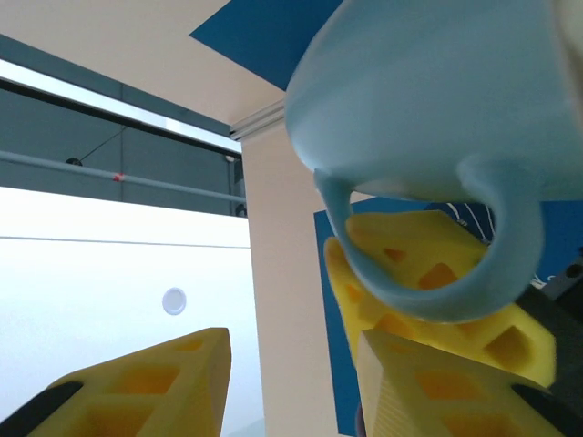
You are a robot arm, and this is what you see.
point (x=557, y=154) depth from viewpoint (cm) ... 6.6
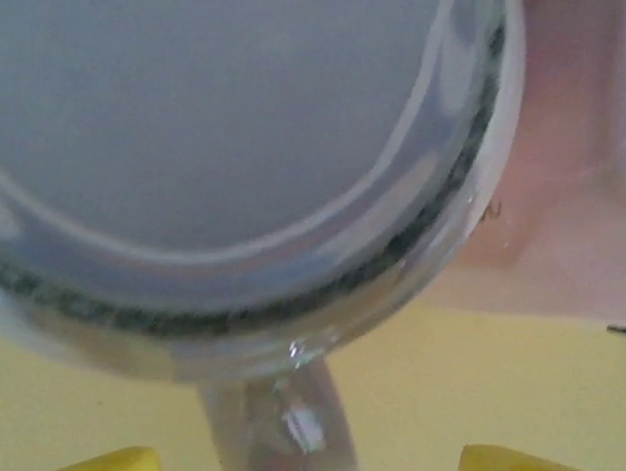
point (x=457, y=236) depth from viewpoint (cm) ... 7.1
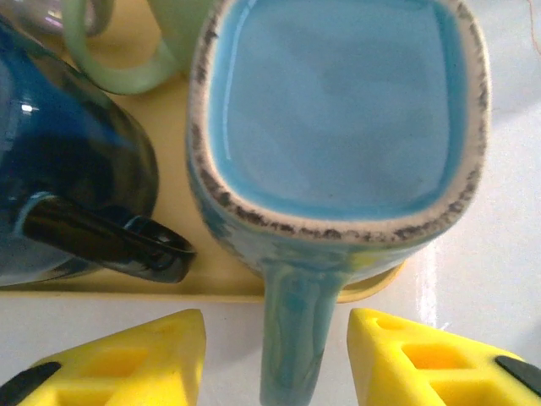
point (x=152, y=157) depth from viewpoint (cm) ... 15.4
